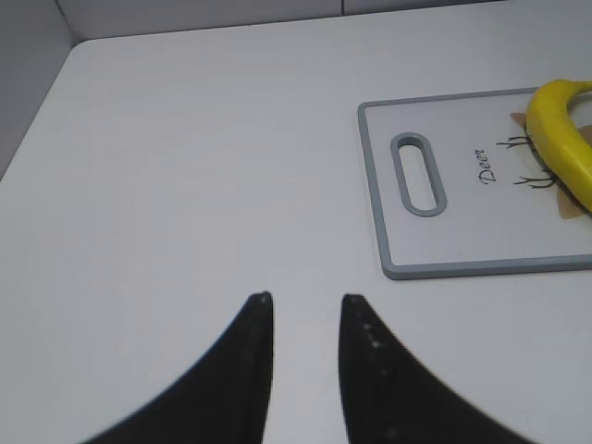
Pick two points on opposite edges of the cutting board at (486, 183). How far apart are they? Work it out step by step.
Real span ≈ 17.0 cm
Edges: (370, 194), (555, 178)
Span in the image = √((555 - 370)² + (194 - 178)²) = 186 px
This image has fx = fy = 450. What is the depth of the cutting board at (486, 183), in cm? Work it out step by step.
Depth = focal length · real span / span in the image = 450 · 17.0 / 186 = 41.1 cm
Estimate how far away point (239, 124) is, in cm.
51.5
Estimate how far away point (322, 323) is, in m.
0.356
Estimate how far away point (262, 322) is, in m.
0.100
